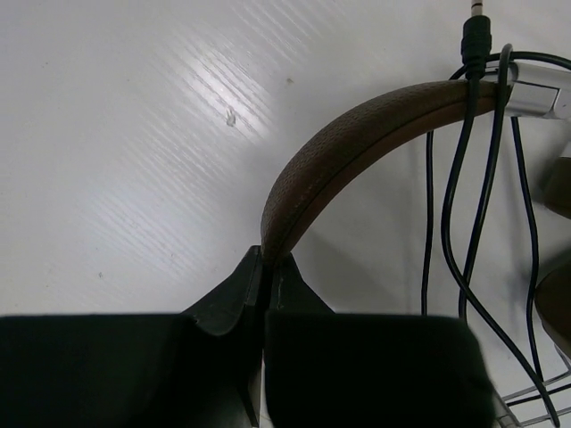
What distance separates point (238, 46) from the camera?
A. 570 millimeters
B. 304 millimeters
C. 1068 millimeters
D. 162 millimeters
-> D
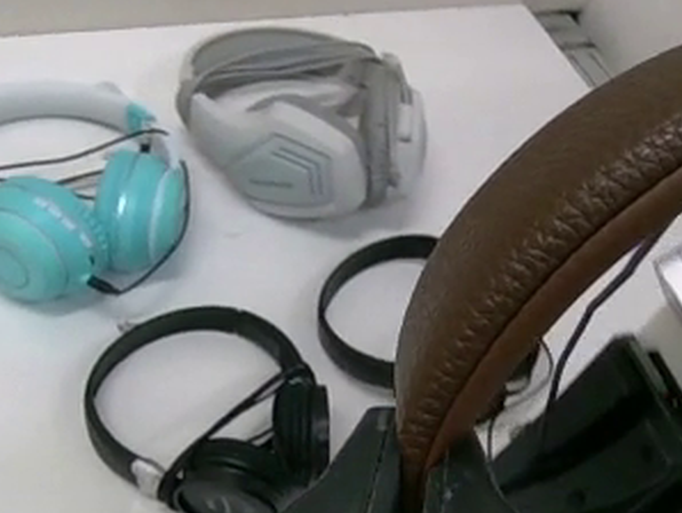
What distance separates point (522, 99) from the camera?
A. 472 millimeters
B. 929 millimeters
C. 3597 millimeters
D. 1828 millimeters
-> B
